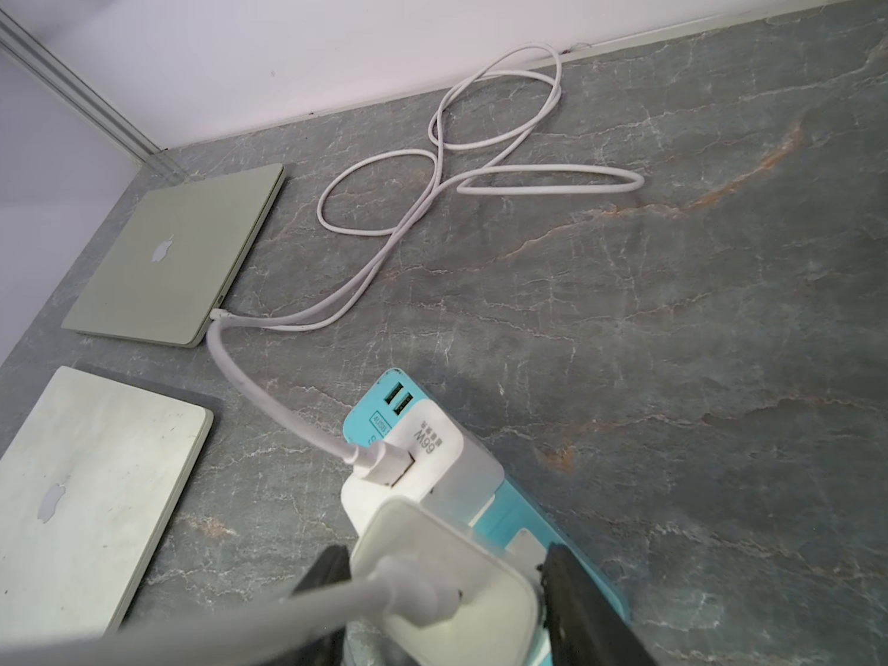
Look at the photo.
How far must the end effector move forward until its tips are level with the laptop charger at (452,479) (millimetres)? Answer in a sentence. The approach depth from the fingertips to the laptop charger at (452,479) is about 48 millimetres.
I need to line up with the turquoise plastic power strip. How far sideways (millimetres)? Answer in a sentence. To line the gripper up with the turquoise plastic power strip, it needs to move 30 millimetres right.
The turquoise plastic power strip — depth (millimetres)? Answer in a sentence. The range from the camera to the turquoise plastic power strip is 171 millimetres.
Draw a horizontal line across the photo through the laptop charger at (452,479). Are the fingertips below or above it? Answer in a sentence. The fingertips appear below the laptop charger at (452,479) in the photo.
